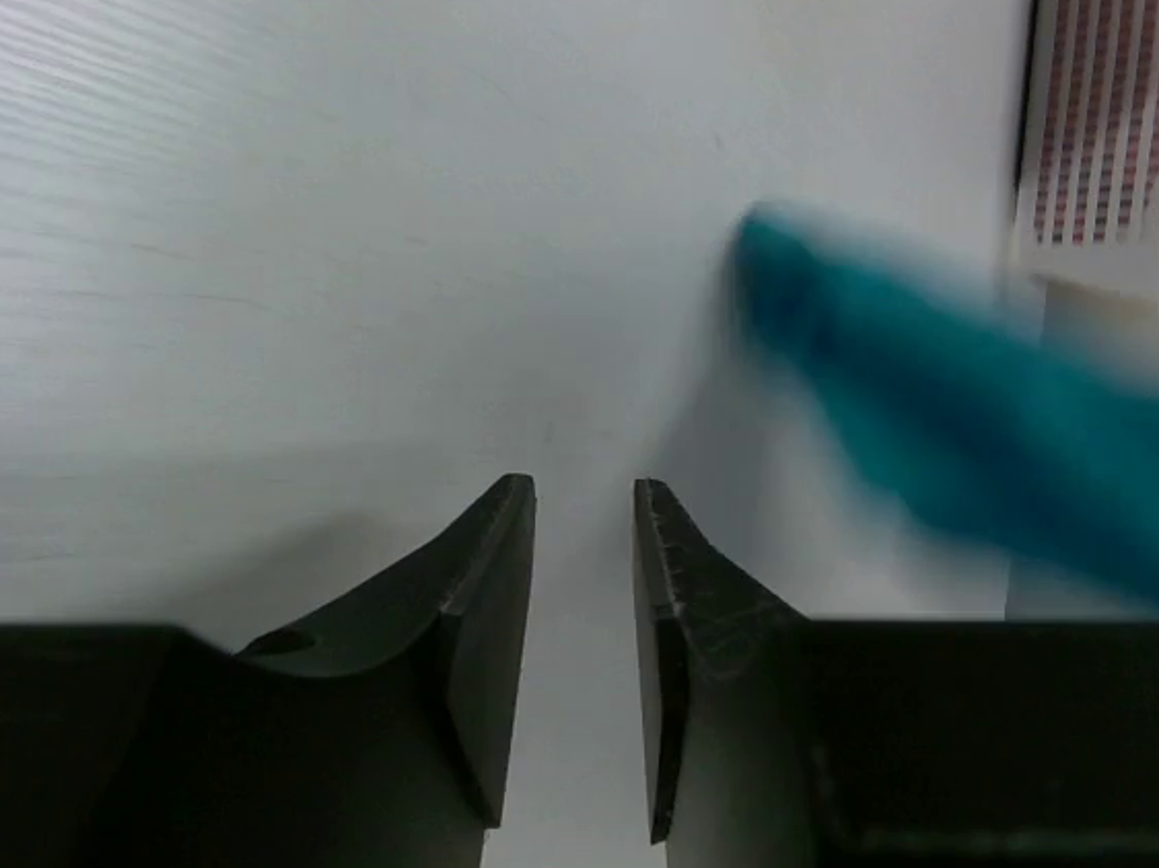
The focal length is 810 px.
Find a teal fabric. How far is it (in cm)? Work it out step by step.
Location: (1017, 449)
Endpoints: (967, 539), (1047, 347)
Span in the image = √((1047 − 967)² + (539 − 347)²) = 208 px
Actual span ≈ 6.0 cm
Distance = focal length × actual span ÷ span in the image = 810 × 6.0 ÷ 208 = 23.4 cm
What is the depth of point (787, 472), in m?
0.336
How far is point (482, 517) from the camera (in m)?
0.119
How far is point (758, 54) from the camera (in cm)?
28.1
